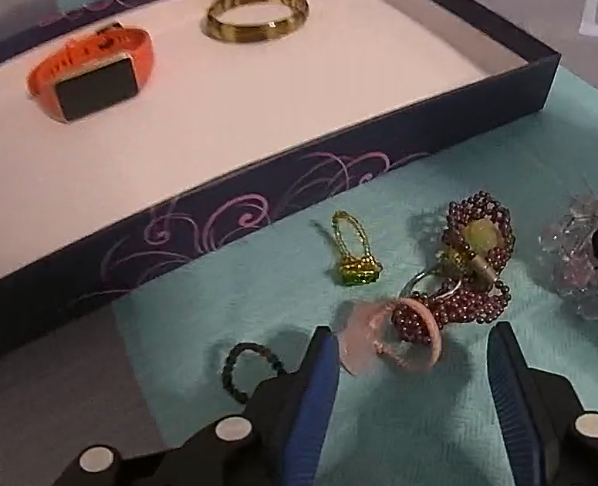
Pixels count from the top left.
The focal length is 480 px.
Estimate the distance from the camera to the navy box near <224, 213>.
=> 15.0cm
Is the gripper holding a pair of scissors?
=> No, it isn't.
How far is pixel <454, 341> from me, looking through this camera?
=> 13.4cm
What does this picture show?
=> A gripper reaches over beaded rings and other jewelry on a teal cloth, beside a dark box or lid with a white inside that holds an orange watch and a bangle.
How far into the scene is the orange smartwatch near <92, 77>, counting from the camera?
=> 19.9cm
